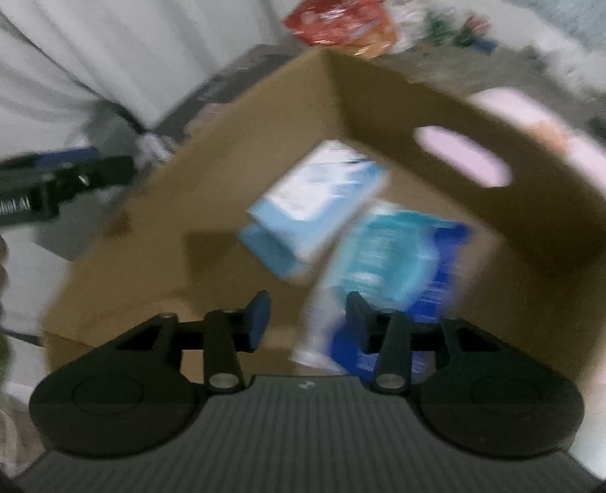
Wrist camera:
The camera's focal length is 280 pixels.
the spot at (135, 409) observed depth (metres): 0.041
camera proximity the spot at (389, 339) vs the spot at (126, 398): spot at (126, 398)
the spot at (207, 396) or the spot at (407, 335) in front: spot at (207, 396)
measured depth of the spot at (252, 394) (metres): 0.053
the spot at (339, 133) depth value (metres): 0.295
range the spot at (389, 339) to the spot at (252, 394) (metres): 0.043
